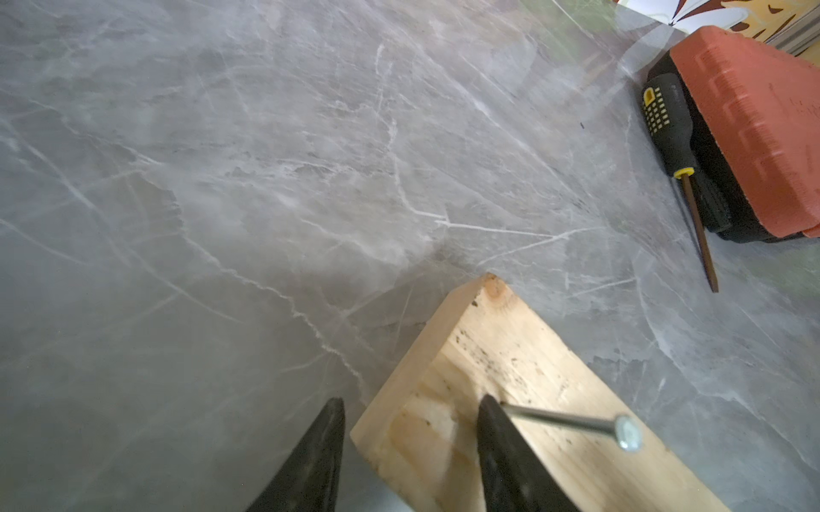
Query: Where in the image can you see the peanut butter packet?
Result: There isn't a peanut butter packet in this view.
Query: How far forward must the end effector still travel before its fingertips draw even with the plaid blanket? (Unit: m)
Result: I can't answer that: there isn't a plaid blanket in the photo.
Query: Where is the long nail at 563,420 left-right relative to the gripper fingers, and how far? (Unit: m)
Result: Right by 0.042 metres.
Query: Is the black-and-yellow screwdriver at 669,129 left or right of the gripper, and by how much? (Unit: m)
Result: Right by 0.236 metres.
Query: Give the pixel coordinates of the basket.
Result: No basket in view, so I can't say.
